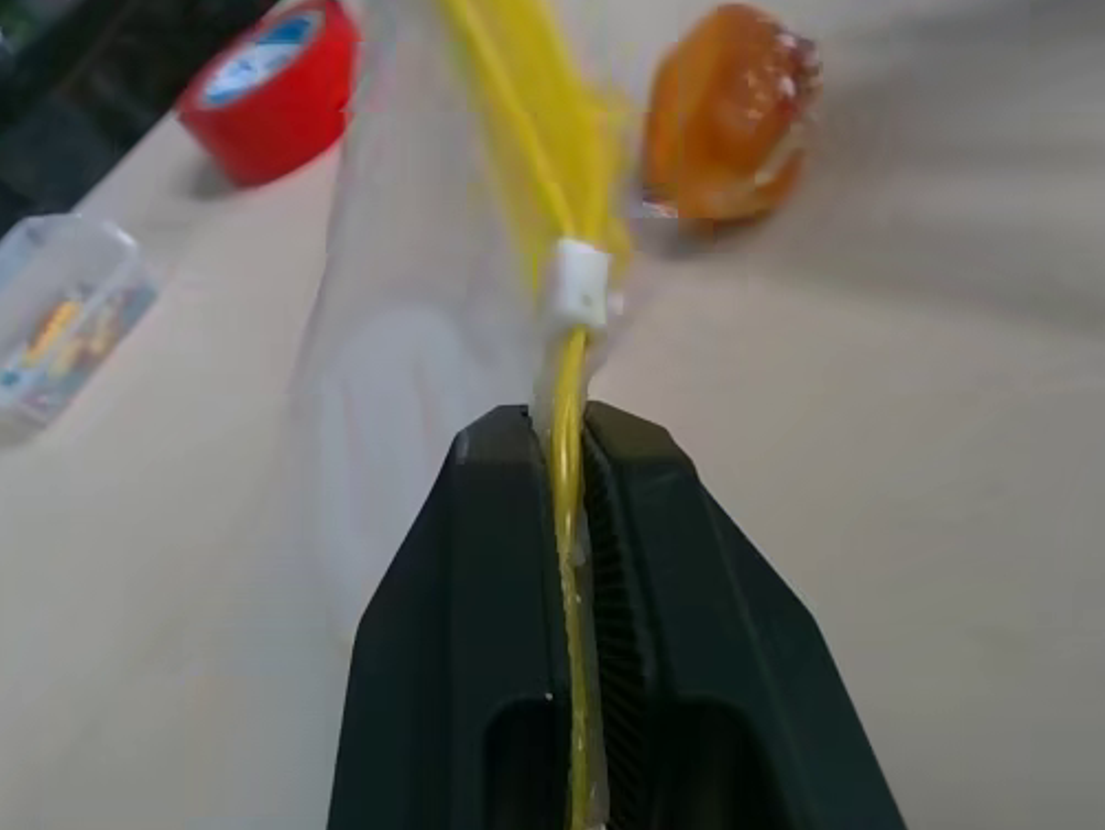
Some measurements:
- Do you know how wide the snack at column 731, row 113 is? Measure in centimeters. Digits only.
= 4.5
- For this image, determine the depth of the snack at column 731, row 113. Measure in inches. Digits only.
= 8.9
